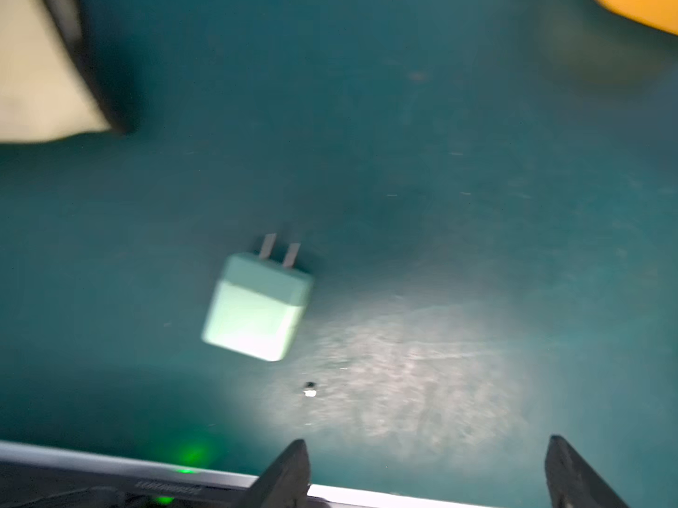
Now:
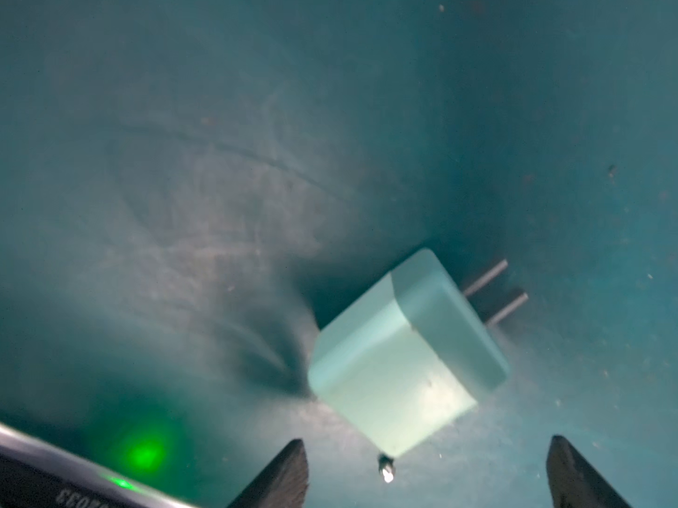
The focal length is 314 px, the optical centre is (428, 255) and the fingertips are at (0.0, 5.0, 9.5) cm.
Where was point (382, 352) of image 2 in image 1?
[227, 303]
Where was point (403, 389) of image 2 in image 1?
[251, 317]
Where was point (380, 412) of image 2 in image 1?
[247, 334]
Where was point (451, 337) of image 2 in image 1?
[254, 278]
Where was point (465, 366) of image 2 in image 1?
[276, 290]
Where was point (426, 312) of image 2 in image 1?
[236, 275]
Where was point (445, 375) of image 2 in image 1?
[267, 299]
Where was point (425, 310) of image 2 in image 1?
[235, 275]
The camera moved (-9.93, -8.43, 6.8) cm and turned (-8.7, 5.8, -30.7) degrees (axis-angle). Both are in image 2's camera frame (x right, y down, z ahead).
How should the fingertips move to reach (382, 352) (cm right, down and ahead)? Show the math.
Match in image 1: (227, 303)
Lens distortion: small
Without the rotation = (227, 303) rotated by (8.7, -5.8, 30.7) degrees = (194, 131)
Disparity in y = 131 − 352 = -221 px
Pixels from centre = 131 − 255 = -124 px
Depth = (focal length × move down − pixels from centre × move ahead) / disparity = (314 × (-8.43) − (-124) × 6.8) / (-221) = (-2647.02 − (-843.2)) / (-221) = -1803.82 / (-221) = 8.2 cm
Right of the camera = (x − centre x) × depth / focal length = (382 − 428) × 8.2 / 314 = -1.2 cm
Down from the camera = (y − centre y) × depth / focal length = (352 − 255) × 8.2 / 314 = 2.5 cm
Offset = (right, down, depth) − fingertips = (-1.2, 2.5, 8.2) − (0.0, 5.0, 9.5) = (-1.2, -2.5, -1.3) cm
Between the fingers? no
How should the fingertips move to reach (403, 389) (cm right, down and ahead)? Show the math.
Match in image 1: (251, 317)
Lens distortion: small
Without the rotation = (251, 317) rotated by (8.7, -5.8, 30.7) degrees = (212, 159)
Disparity in y = 159 − 389 = -230 px
Pixels from centre = 159 − 255 = -96 px
Depth = (focal length × move down − pixels from centre × move ahead) / disparity = (314 × (-8.43) − (-96) × 6.8) / (-230) = (-2647.02 − (-652.8)) / (-230) = -1994.22 / (-230) = 8.7 cm
Right of the camera ≈ -0.7 cm
Down from the camera ≈ 3.5 cm
Offset = (right, down, depth) − fingertips = (-0.7, 3.5, 8.7) − (0.0, 5.0, 9.5) = (-0.7, -1.5, -0.8) cm
Between the fingers? maybe
